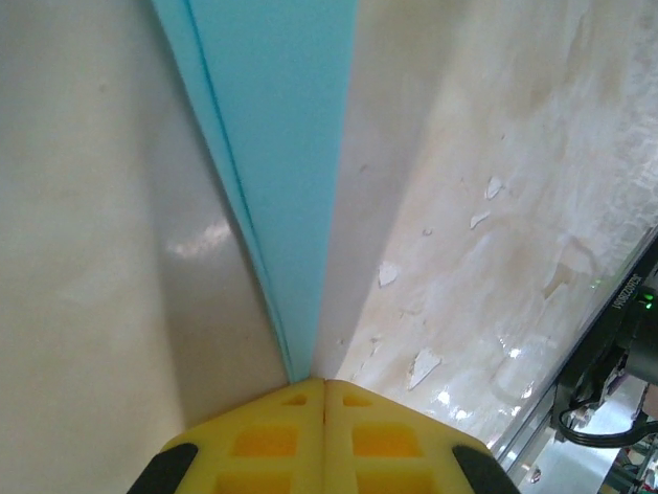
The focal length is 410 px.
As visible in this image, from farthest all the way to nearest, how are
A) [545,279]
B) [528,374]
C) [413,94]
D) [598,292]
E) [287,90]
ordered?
[598,292], [528,374], [545,279], [413,94], [287,90]

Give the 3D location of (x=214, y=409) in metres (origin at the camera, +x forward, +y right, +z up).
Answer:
(0.075, -0.021, -0.030)

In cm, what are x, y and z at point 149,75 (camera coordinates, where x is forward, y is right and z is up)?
(5.1, -2.3, 2.1)

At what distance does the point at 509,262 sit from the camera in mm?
147

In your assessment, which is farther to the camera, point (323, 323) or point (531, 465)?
point (531, 465)

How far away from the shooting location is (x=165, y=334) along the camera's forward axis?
0.208ft

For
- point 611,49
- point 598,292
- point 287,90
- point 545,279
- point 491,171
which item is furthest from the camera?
point 598,292

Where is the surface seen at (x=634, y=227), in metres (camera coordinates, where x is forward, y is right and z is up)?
(0.271, 0.200, 0.013)

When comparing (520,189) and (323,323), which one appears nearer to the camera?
(323,323)

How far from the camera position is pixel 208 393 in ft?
0.238

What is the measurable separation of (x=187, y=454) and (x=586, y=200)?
0.191m

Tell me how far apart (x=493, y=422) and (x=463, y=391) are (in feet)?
0.175

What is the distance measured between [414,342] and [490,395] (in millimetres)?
83

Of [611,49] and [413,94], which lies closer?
[413,94]

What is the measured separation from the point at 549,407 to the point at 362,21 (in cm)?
27.5

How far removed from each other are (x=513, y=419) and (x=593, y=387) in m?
0.102

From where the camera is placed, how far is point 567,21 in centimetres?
12.2

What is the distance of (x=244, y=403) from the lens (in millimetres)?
79

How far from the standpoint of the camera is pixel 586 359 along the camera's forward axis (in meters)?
0.262

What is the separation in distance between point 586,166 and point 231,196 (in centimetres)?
16.4

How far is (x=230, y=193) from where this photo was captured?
0.207 feet

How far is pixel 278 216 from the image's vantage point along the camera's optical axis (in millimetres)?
70

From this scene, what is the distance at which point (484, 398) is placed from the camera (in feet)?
0.568
